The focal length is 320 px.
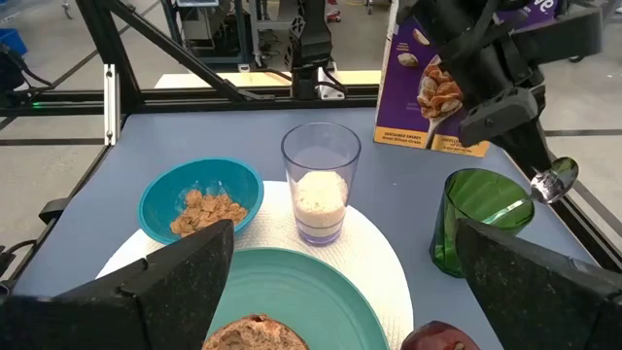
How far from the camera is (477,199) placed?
14.49 inches

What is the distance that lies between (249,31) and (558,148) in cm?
267.3

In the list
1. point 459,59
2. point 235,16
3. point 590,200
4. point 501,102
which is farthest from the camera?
point 235,16

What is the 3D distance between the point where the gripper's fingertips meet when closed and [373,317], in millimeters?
239

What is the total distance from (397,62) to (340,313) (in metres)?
0.359

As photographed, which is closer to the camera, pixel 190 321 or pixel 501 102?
pixel 190 321

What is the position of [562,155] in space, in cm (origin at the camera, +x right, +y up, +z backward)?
(149.8, 12.7, -186.5)

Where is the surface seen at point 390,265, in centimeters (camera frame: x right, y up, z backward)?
(9.7, -11.1, -39.0)

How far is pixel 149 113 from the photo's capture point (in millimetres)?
651

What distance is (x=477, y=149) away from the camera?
53.6 centimetres

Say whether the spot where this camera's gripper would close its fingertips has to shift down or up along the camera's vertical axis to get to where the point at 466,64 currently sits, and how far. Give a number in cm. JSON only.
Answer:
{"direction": "up", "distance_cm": 12.1}

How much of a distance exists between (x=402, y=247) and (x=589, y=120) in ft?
8.287

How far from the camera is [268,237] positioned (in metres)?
0.422

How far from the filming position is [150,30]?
21.80 inches

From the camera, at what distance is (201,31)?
269.9 centimetres

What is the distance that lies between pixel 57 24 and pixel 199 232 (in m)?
4.858

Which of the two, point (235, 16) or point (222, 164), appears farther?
point (235, 16)

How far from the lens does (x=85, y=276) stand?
14.82 inches

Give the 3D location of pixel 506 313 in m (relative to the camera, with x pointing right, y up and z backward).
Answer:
(0.051, -0.036, -0.081)

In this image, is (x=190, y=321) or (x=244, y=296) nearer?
(x=190, y=321)

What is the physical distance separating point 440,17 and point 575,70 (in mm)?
3330

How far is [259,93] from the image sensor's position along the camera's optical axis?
690 mm

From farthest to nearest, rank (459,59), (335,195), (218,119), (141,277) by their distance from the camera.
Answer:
(218,119) → (335,195) → (459,59) → (141,277)

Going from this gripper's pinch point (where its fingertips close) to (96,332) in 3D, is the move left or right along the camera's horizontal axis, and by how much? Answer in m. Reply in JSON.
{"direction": "left", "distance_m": 0.044}

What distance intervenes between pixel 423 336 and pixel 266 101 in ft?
1.714

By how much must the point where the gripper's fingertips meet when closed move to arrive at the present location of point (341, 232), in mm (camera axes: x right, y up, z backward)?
(29, -58, -317)

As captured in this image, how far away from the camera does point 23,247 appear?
416 mm
